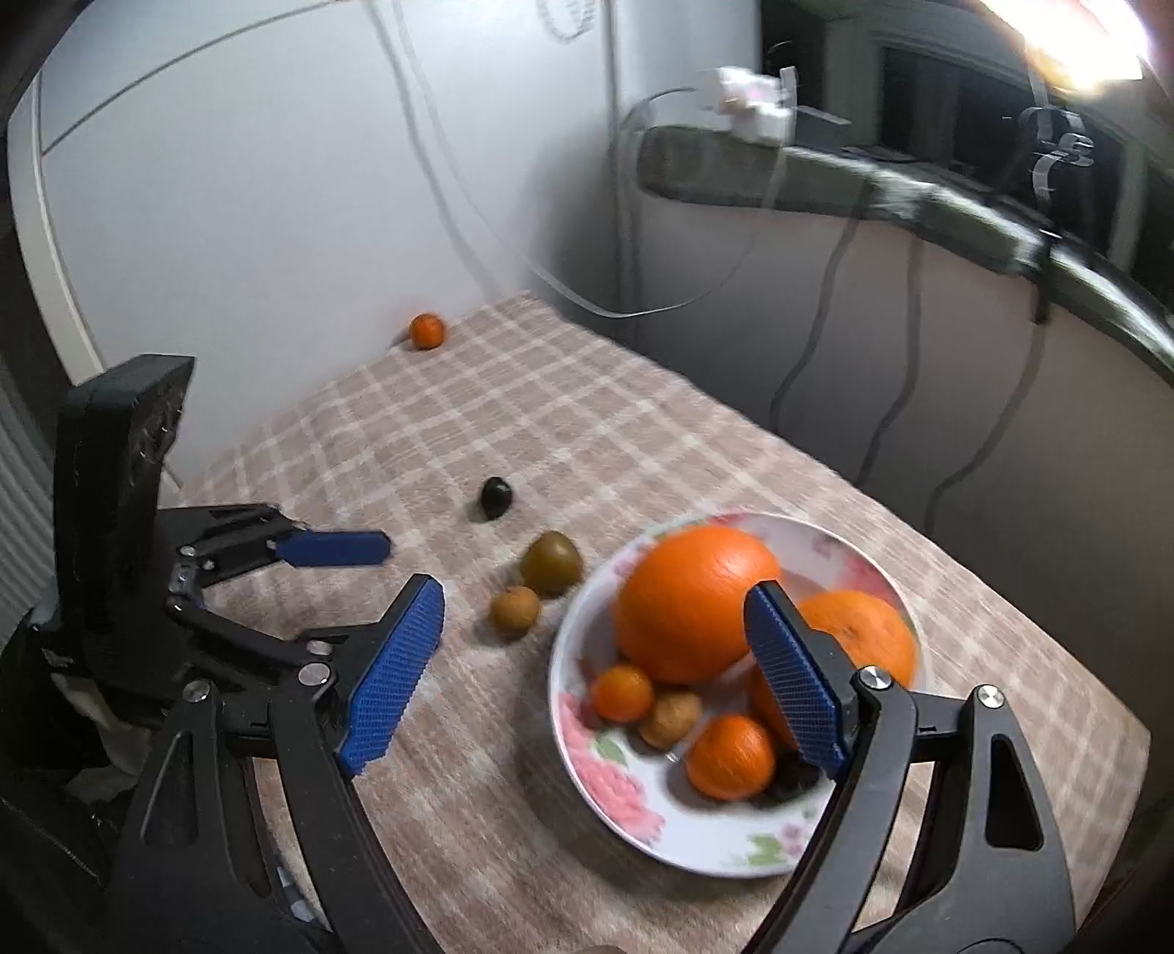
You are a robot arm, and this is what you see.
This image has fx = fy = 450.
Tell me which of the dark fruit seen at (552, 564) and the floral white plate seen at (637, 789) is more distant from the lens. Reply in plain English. Between the dark fruit seen at (552, 564) and the floral white plate seen at (637, 789), the more distant from the lens is the dark fruit.
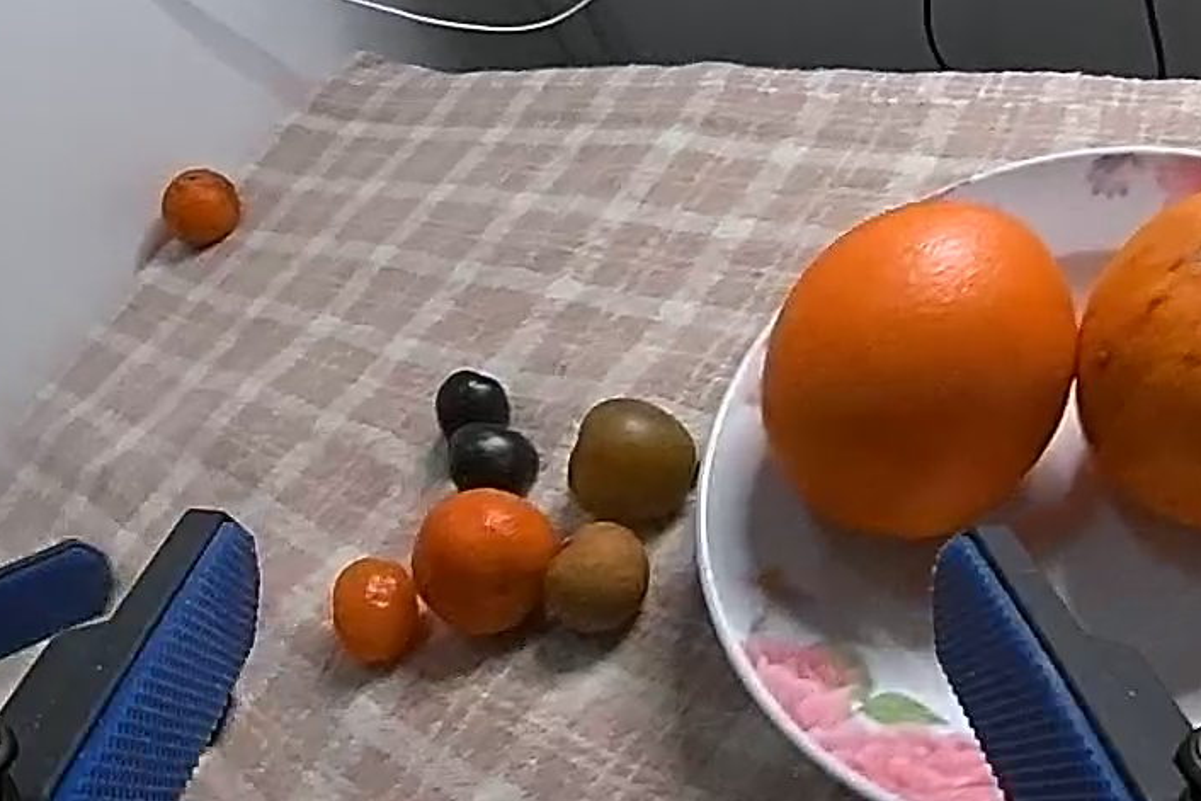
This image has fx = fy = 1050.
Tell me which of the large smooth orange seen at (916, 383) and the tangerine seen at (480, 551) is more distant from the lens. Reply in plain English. Between the large smooth orange seen at (916, 383) and the tangerine seen at (480, 551), the more distant from the lens is the tangerine.
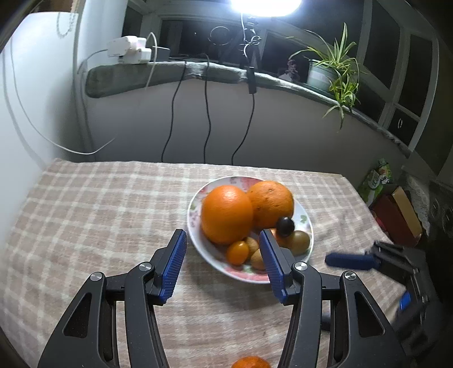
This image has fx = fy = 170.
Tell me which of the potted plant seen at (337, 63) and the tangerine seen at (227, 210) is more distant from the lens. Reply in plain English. Between the potted plant seen at (337, 63) and the tangerine seen at (227, 210), the more distant from the lens is the potted plant.
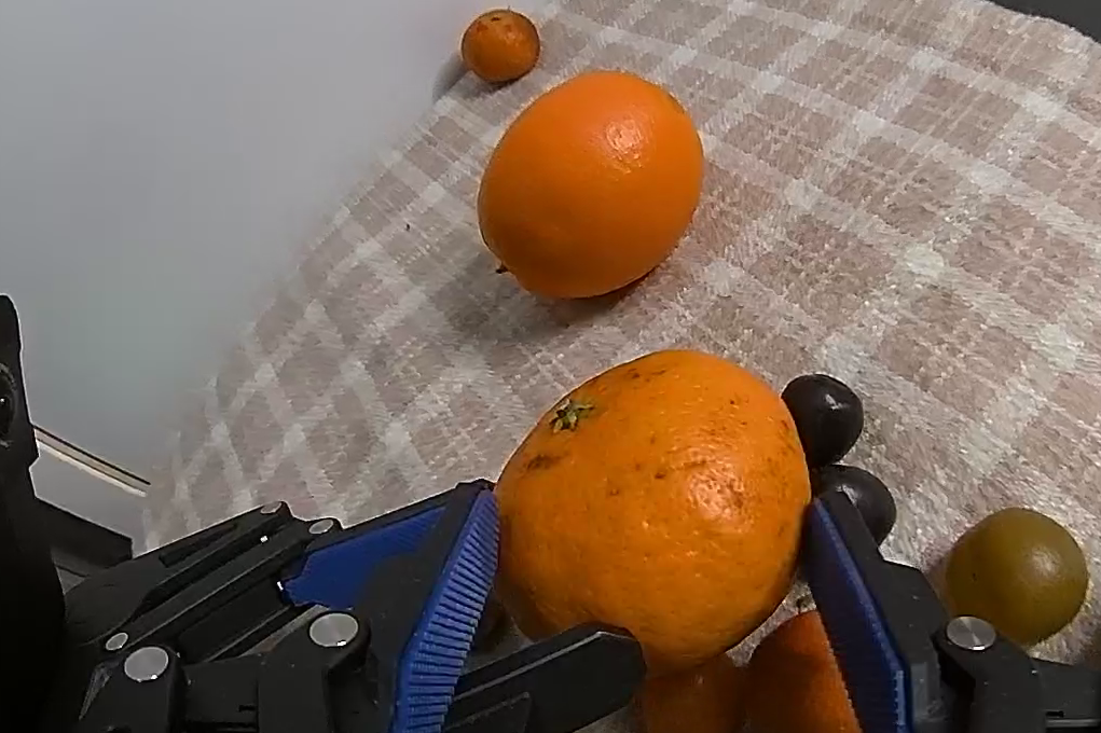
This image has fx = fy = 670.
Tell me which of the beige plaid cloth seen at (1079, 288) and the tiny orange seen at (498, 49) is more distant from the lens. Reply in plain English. Between the beige plaid cloth seen at (1079, 288) and the tiny orange seen at (498, 49), the more distant from the lens is the tiny orange.
